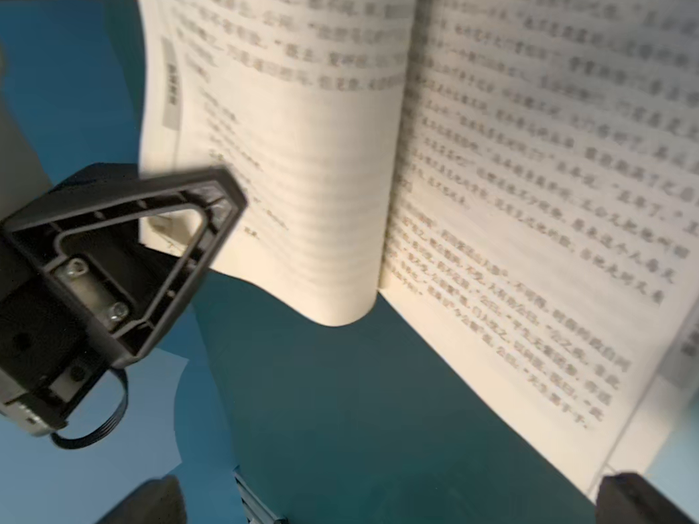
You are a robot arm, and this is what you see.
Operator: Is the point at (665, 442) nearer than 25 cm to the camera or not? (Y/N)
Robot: Y.
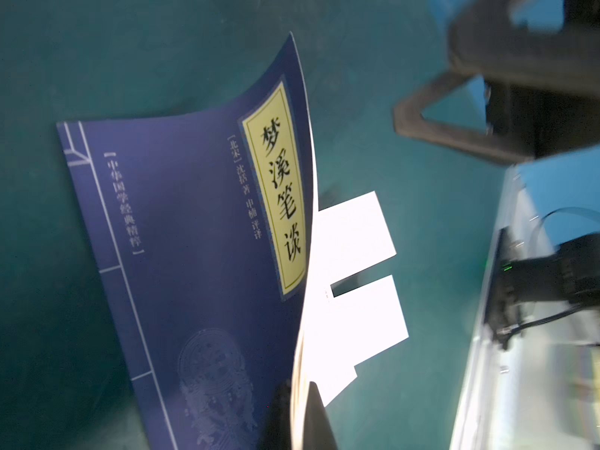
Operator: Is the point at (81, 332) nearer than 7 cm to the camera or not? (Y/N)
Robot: N.
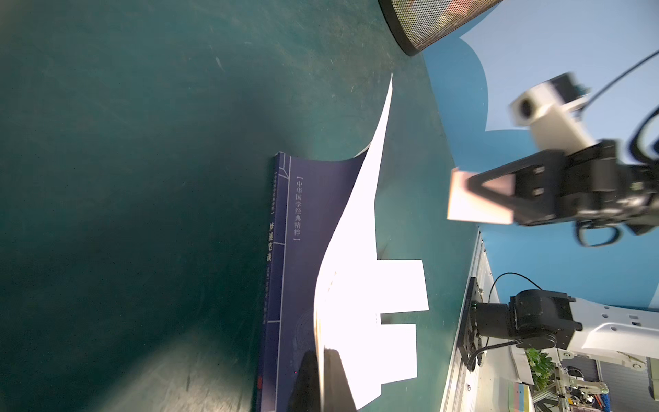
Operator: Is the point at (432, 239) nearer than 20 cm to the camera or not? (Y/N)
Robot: N.
